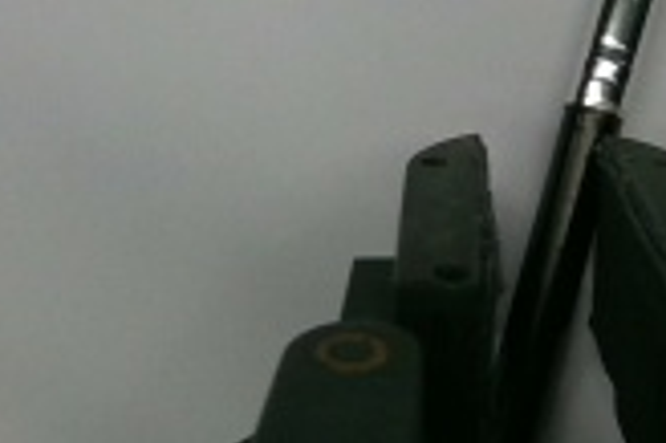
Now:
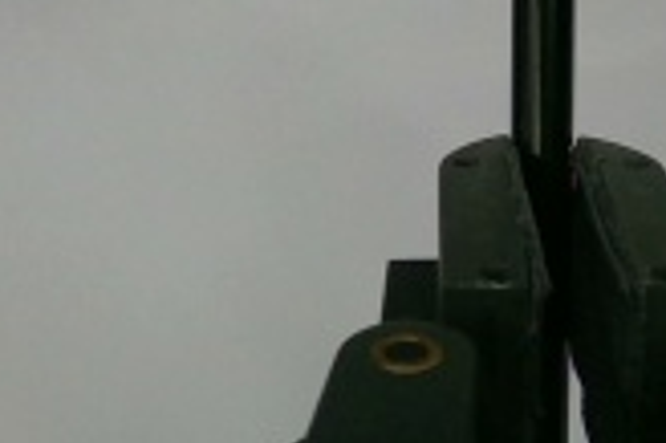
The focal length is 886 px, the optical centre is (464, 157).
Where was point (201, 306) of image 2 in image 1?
out of view
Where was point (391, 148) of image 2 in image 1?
out of view
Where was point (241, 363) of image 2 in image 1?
out of view
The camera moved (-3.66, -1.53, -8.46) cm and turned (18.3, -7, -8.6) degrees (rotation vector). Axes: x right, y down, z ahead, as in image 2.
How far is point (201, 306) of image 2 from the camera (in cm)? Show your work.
Match in image 1: out of view, so can't triangulate
Estimated depth ≈ 21.1 cm
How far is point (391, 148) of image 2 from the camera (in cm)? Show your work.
Match in image 1: out of view, so can't triangulate
Estimated depth ≈ 22.9 cm
